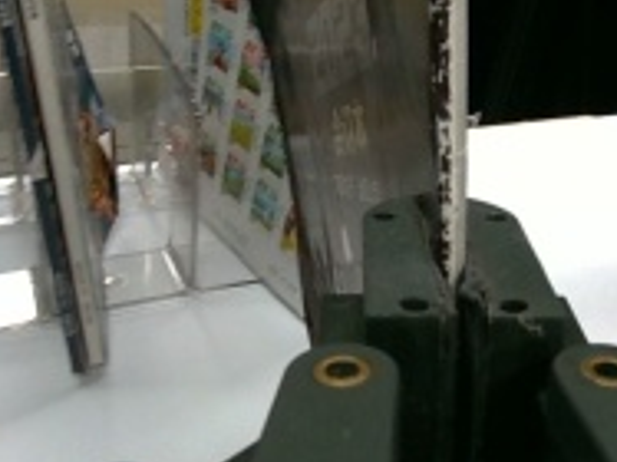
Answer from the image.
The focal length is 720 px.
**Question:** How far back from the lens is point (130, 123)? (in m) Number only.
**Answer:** 0.491

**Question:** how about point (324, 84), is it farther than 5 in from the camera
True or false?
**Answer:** true

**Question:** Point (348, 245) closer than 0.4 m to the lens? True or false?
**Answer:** true

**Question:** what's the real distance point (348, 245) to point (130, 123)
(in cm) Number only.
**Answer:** 35.3

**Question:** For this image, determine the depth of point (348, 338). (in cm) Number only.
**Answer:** 8.4

